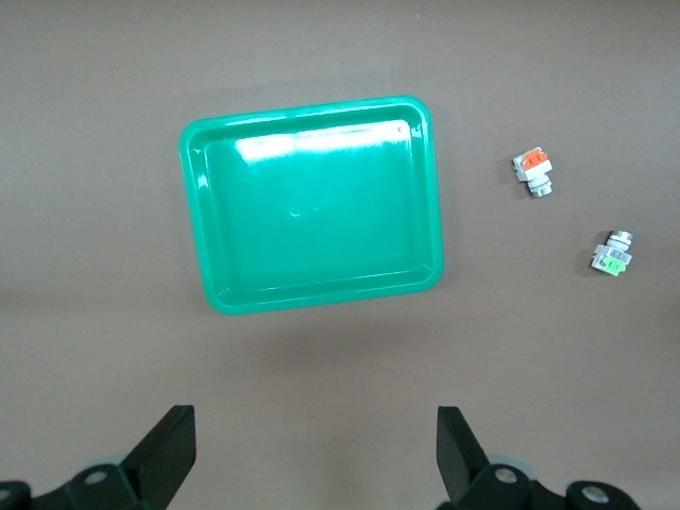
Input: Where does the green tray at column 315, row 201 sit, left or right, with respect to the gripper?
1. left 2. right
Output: 1
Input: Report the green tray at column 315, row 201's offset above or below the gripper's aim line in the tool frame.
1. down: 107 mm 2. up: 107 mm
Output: 2
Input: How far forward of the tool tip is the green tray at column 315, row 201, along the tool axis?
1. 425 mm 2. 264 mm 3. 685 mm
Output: 1
